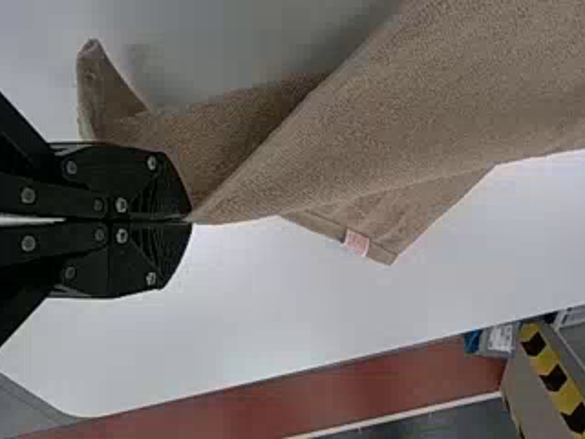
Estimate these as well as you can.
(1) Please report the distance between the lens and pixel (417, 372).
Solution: approximately 232.1 cm
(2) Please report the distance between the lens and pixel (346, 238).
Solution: approximately 36.1 cm
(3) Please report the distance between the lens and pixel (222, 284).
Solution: approximately 39.9 cm
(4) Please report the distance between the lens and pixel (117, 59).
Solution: approximately 25.3 cm
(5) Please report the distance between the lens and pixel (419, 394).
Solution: approximately 252.8 cm
